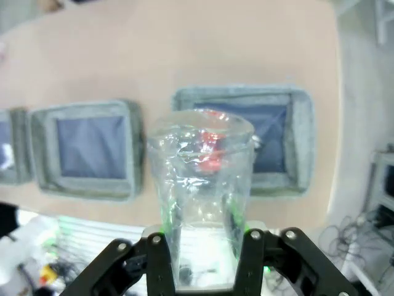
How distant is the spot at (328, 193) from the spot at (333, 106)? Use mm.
221
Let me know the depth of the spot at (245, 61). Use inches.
18.5
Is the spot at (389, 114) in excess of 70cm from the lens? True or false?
true
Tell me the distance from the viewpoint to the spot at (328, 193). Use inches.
20.1
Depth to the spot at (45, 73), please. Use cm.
50.6
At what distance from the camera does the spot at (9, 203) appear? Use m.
0.592
